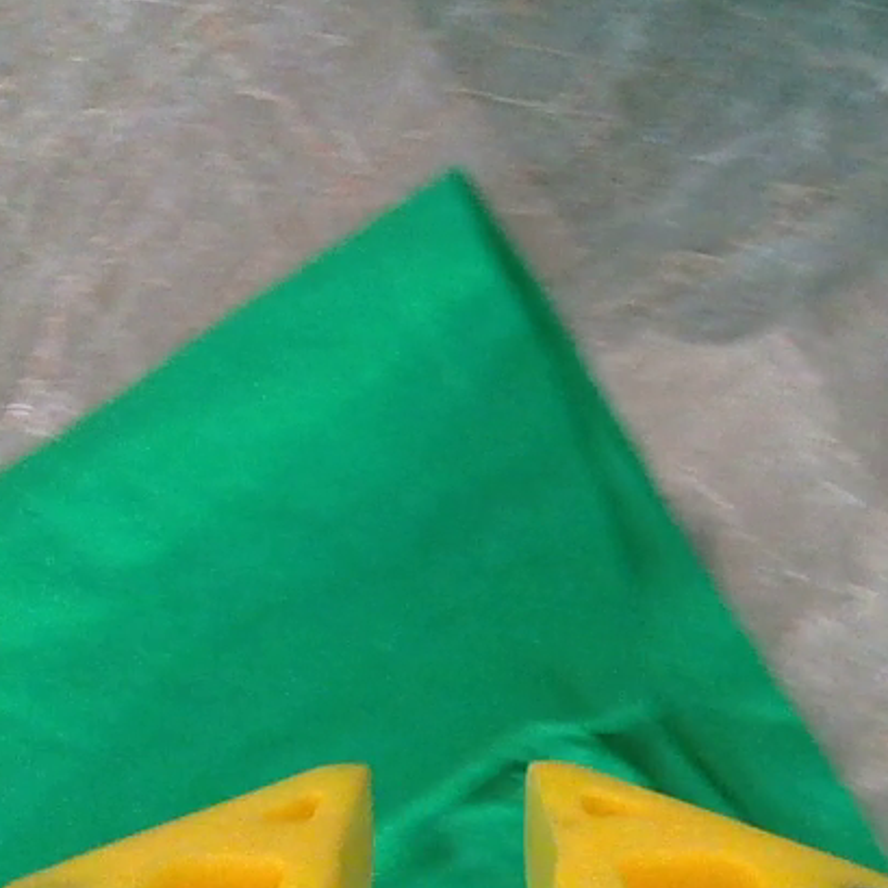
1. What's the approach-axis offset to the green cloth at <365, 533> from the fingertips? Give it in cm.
around 7.9 centimetres
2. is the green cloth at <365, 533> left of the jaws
yes
